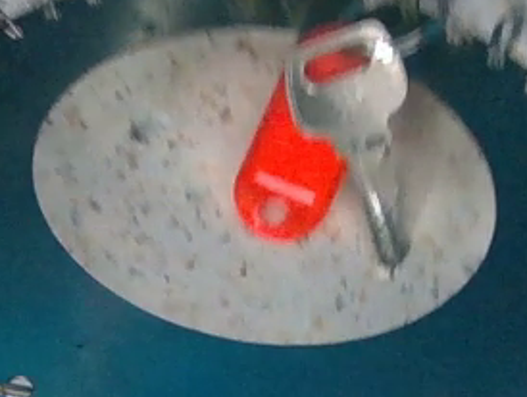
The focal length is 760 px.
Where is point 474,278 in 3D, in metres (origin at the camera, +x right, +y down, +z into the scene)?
(0.034, 0.014, 0.131)

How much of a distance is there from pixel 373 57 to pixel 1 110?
0.252ft

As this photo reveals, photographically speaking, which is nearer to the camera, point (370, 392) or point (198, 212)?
point (370, 392)

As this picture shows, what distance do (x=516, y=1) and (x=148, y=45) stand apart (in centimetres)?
9.0

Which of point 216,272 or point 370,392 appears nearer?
point 370,392

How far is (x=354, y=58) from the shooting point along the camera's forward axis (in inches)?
6.49

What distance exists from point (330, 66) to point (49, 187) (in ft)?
0.236

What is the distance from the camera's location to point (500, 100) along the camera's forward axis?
0.554ft

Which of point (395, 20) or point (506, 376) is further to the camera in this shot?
point (395, 20)

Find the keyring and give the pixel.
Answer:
[108,364]

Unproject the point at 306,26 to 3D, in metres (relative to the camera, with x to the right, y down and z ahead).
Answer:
(0.009, -0.040, 0.186)

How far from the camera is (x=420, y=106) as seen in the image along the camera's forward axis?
18.9cm

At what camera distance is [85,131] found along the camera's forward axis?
0.610ft

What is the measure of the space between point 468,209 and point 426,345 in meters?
0.068

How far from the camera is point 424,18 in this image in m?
0.185

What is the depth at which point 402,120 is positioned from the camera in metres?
0.187

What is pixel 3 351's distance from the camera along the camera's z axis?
0.109 m

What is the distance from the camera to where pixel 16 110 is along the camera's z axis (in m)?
0.149
